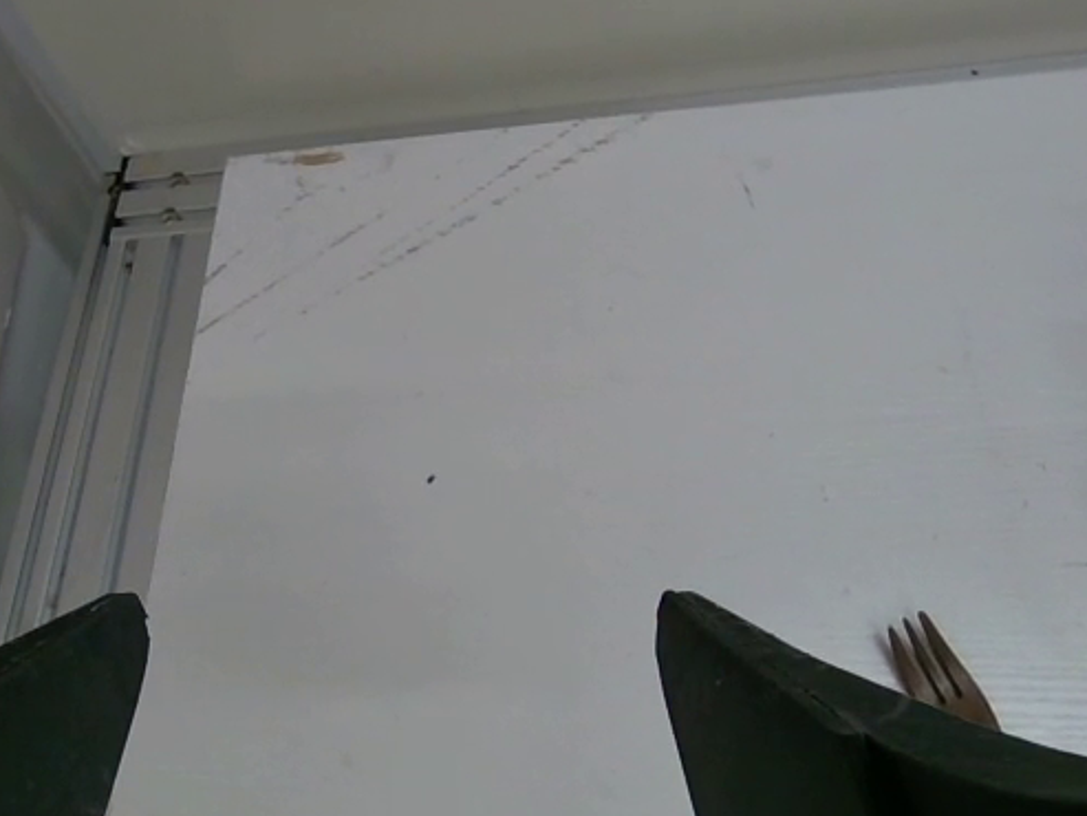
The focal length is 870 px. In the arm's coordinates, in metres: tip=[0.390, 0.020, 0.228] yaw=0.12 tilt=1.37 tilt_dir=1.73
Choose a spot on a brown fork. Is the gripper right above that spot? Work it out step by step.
Brown fork: at (933, 675)
Going straight down, the gripper lands at: (501, 809)
Gap right in the image: about 0.168 m
Gap up in the image: about 0.043 m
Image right, in the arm's axes = (cos(yaw), sin(yaw)) = (cos(0.12), sin(0.12)) = (0.993, 0.120)
Image up, in the arm's axes = (-sin(yaw), cos(yaw)) = (-0.120, 0.993)
Move = gap right * image right + gap up * image up = 0.168 * (0.993, 0.120) + 0.043 * (-0.120, 0.993) = (0.162, 0.063) m
Goal = tip + move = (0.390, 0.020) + (0.162, 0.063) = (0.552, 0.083) m
Length of the move = sqrt(0.162^2 + 0.063^2) = 0.174 m
Lined up (within 0.02 m)? 0.174 >= 0.02, so no
